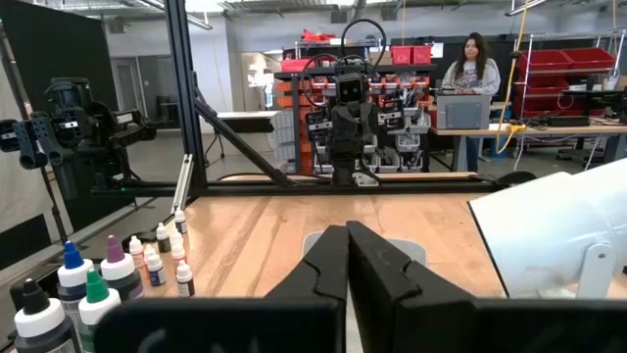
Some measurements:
Query: I'd like the distance from the camera to the spot at pixel (x=410, y=113). Answer in cm.
Result: 214
Query: I'd like the distance from the camera to the spot at pixel (x=264, y=126). Answer in cm.
Result: 325
Query: I'd like the distance from the camera to the spot at pixel (x=235, y=161). Answer in cm.
Result: 373
Query: I'd like the distance from the camera to the spot at pixel (x=556, y=55). Answer in cm.
Result: 342
Query: I'd like the distance from the camera to the spot at pixel (x=21, y=238). Answer in cm.
Result: 203
